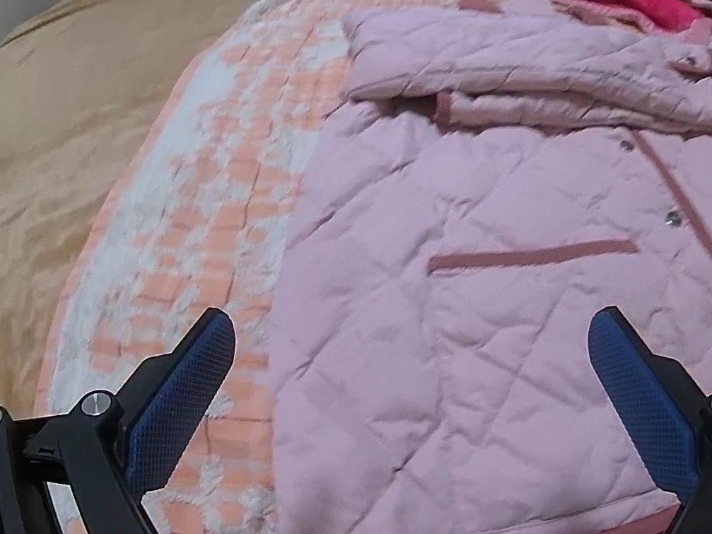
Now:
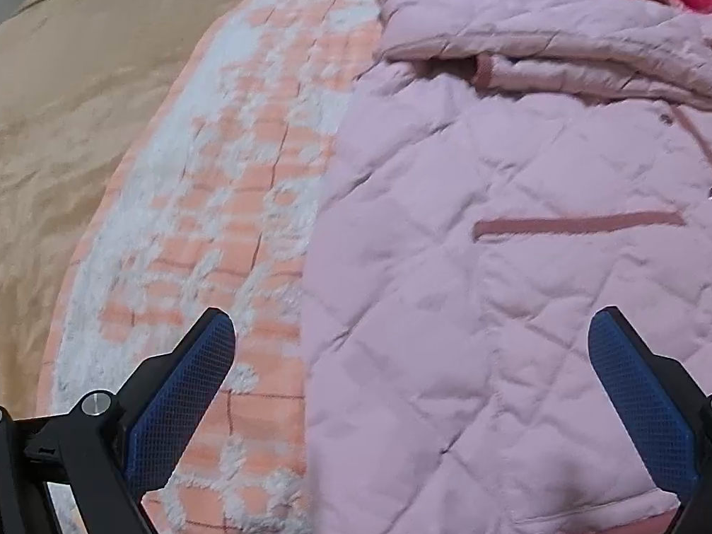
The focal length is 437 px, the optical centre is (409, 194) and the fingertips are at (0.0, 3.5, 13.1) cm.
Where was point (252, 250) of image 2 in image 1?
[226, 286]
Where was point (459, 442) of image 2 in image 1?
[412, 461]
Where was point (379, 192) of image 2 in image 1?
[341, 231]
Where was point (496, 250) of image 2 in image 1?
[448, 283]
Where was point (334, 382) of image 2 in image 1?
[297, 407]
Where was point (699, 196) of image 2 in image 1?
[655, 222]
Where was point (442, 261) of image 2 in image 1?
[397, 295]
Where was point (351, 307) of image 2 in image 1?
[312, 339]
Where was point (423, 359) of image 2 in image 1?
[377, 386]
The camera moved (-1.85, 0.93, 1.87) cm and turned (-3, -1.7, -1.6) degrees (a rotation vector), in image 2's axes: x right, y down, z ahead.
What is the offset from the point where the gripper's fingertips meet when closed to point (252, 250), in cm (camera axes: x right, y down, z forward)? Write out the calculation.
Match in image 1: (226, 286)
Lens distortion: too large to triangulate
Estimated depth ≈ 26.3 cm
Right of the camera ≈ -9.9 cm
Down from the camera ≈ 3.6 cm
Offset = (right, down, depth) − fingertips = (-9.9, 3.6, 26.3) − (0.0, 3.5, 13.1) = (-9.9, 0.1, 13.2) cm
Would the fingertips close on that exact spot? no
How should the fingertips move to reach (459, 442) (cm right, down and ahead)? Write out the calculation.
Match in image 1: (412, 461)
Lens distortion: too large to triangulate
Estimated depth ≈ 16.9 cm
Right of the camera ≈ 2.2 cm
Down from the camera ≈ 10.9 cm
Offset = (right, down, depth) − fingertips = (2.2, 10.9, 16.9) − (0.0, 3.5, 13.1) = (2.2, 7.4, 3.8) cm
Would the fingertips close on that exact spot? no
